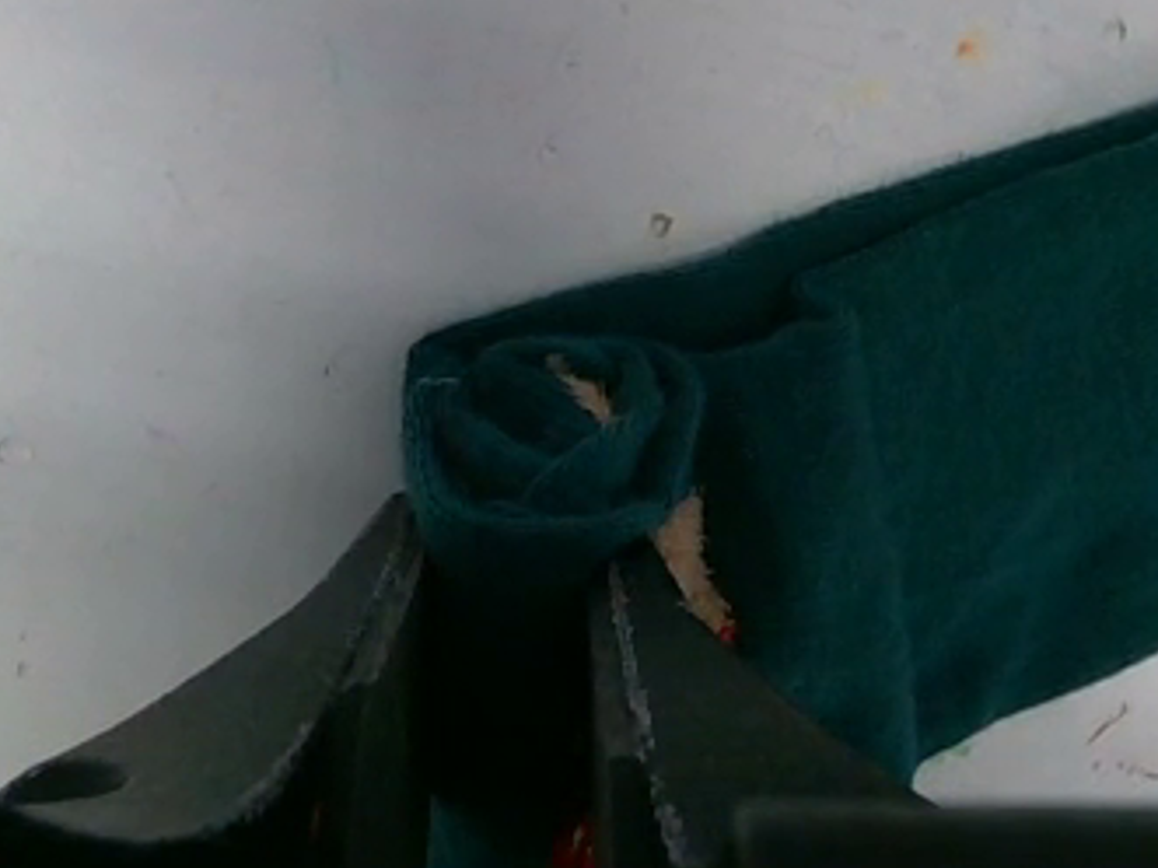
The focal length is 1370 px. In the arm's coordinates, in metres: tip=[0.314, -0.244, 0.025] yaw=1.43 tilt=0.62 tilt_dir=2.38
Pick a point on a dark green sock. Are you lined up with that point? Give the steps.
Dark green sock: pixel (1012, 414)
Going straight down, the gripper lands at: (521, 532)
Offset right in the picture ~ 0.072 m
Offset up in the picture ~ -0.001 m
Picture right, in the arm's axes = (cos(yaw), sin(yaw)) = (cos(1.43), sin(1.43)) = (0.140, 0.990)
Picture up, in the arm's axes = (-sin(yaw), cos(yaw)) = (-0.990, 0.140)
Move = offset right * picture right + offset up * picture up = 0.072 * (0.140, 0.990) + (-0.001) * (-0.990, 0.140) = (0.011, 0.071) m
New position = tip + move = (0.314, -0.244) + (0.011, 0.071) = (0.325, -0.173) m
Length of the move = sqrt(0.011**2 + 0.071**2) = 0.072 m
Lined up (within 0.02 m)? 0.072 >= 0.02, so no
